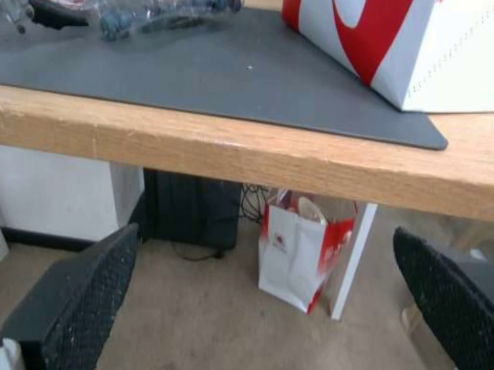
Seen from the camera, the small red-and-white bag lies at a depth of 104.5cm.
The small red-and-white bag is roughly 27.1cm across.
